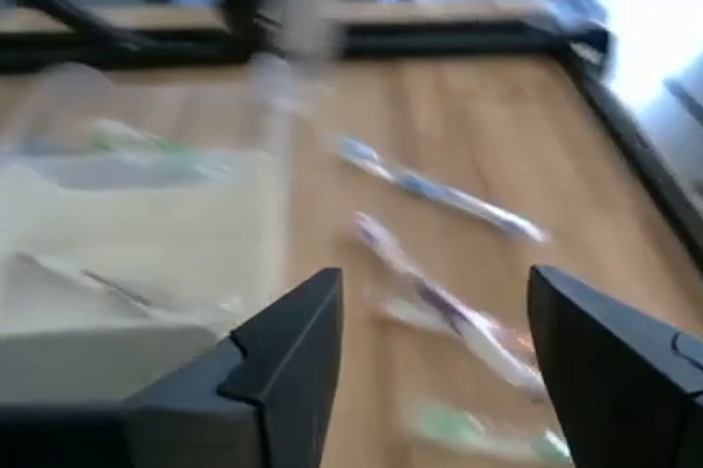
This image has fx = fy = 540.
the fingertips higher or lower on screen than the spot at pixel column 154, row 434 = higher
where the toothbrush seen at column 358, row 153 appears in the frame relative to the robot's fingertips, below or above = above
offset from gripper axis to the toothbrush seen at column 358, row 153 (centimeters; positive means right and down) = (-5, 7)
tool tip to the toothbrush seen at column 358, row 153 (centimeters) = 38
